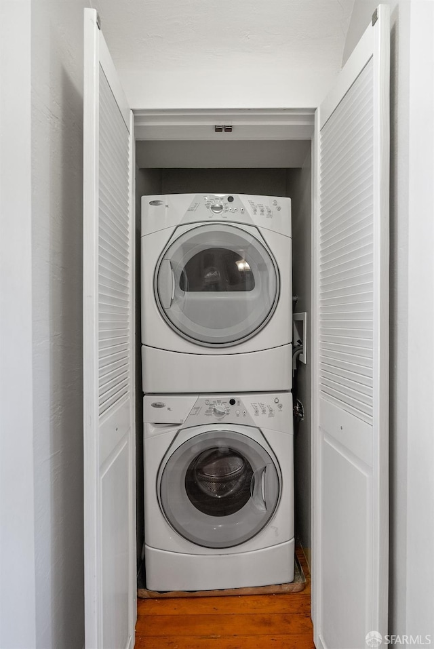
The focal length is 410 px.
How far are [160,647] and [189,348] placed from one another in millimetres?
1142

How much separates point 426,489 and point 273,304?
40.3 inches

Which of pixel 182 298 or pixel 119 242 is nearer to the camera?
pixel 119 242

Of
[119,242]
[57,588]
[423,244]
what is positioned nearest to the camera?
[423,244]

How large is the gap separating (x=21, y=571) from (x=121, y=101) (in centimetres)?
134

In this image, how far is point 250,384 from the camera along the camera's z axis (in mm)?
1803

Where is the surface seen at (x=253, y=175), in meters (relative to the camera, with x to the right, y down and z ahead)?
(0.22, -0.92, 2.51)

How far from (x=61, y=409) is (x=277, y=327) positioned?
99 centimetres

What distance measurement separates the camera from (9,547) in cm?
87

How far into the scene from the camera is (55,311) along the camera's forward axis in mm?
1096

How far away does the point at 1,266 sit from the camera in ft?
2.84

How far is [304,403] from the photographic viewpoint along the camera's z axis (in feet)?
6.78

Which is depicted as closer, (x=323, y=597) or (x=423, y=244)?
(x=423, y=244)

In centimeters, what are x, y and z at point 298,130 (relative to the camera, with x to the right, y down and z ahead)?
(32, -76, 159)

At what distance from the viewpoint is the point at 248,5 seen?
143 centimetres

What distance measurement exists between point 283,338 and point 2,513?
1.26 metres

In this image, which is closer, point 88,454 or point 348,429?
point 88,454

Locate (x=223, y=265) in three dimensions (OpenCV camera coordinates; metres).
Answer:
(0.03, -0.26, 1.79)

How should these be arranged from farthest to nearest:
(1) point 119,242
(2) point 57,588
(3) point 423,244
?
(1) point 119,242
(2) point 57,588
(3) point 423,244

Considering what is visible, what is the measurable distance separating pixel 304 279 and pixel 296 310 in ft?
0.76

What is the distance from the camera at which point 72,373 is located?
123 centimetres

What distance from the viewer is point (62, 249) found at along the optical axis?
1146 mm

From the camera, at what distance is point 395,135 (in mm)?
1075
